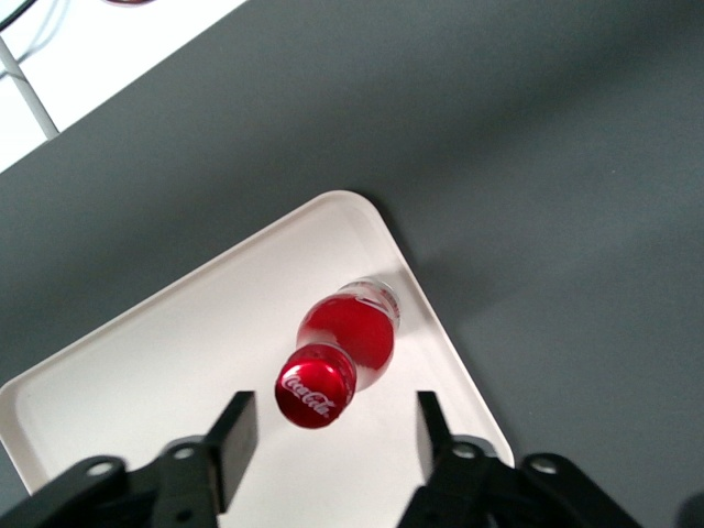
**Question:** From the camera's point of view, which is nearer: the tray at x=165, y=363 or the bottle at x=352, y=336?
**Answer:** the bottle

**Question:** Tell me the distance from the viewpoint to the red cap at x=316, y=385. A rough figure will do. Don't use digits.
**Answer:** six inches

